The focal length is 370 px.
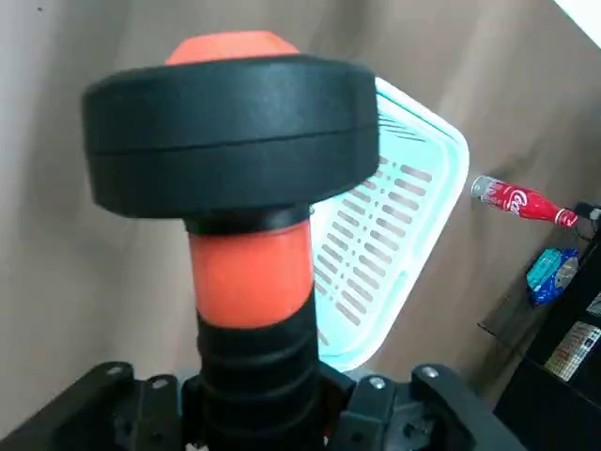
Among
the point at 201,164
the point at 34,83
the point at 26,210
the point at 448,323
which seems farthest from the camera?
the point at 448,323

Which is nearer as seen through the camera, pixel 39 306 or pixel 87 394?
pixel 87 394

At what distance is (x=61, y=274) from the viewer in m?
0.420

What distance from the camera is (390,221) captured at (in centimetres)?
48.4

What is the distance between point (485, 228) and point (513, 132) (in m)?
0.215

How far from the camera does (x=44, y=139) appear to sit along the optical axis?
14.30 inches

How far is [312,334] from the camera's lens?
0.103 metres

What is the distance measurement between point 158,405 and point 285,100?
0.085 metres

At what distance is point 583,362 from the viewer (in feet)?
2.894

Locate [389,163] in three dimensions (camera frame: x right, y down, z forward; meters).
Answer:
(0.119, -0.092, 0.496)

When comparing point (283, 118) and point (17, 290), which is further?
point (17, 290)

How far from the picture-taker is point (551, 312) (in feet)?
3.865

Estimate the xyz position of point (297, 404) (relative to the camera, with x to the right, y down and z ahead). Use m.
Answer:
(-0.001, 0.049, 0.101)

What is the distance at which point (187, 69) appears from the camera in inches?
2.54

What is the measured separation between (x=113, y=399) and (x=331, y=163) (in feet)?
0.291

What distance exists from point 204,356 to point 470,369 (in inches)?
46.54

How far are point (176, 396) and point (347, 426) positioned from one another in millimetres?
48

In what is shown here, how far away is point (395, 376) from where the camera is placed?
2.892 ft

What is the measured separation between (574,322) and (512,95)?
728 mm

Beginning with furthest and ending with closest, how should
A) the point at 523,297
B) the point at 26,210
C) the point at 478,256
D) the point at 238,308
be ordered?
the point at 523,297, the point at 478,256, the point at 26,210, the point at 238,308

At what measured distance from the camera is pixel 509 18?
1.980ft

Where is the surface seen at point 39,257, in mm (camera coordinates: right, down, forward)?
(-292, 30, 403)

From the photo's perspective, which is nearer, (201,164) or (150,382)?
(201,164)
